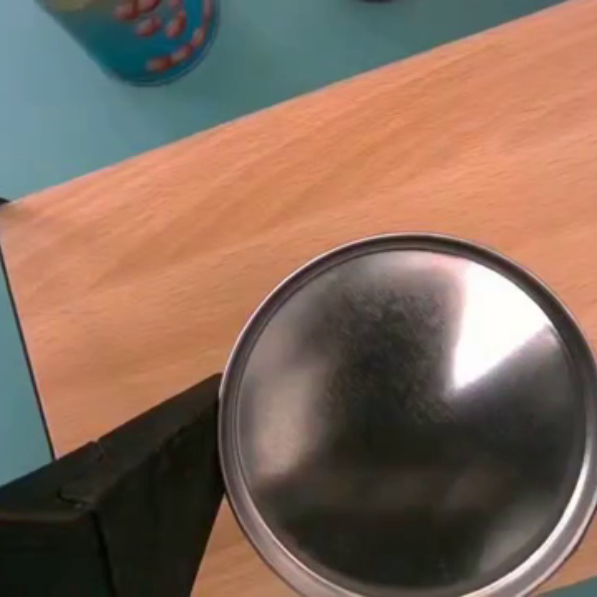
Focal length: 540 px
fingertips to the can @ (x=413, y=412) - 1.5 centimeters
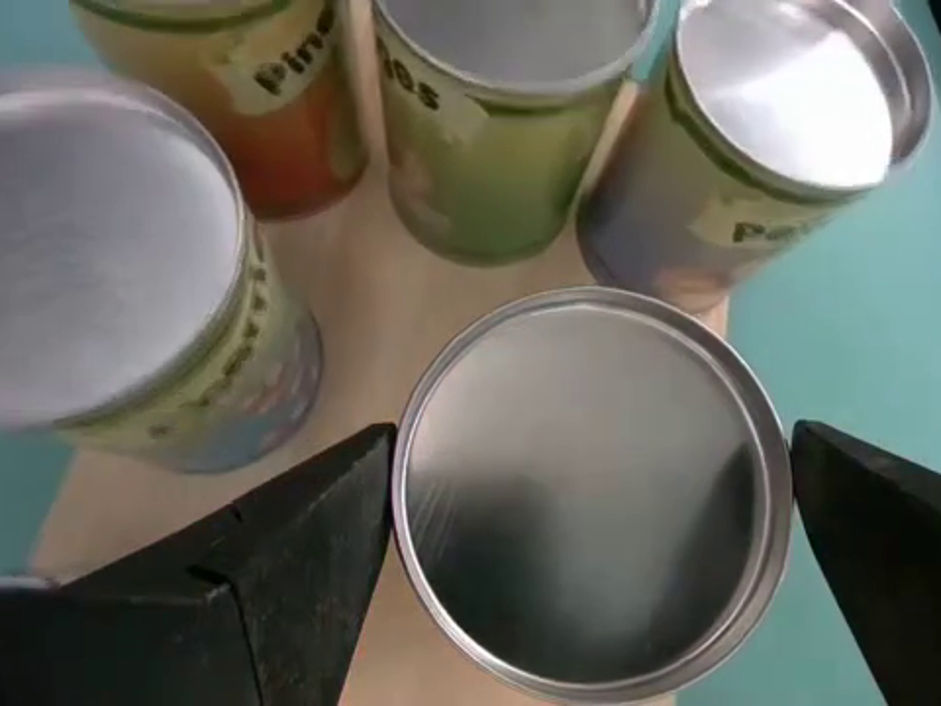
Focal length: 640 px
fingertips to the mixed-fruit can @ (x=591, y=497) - 0.8 centimeters
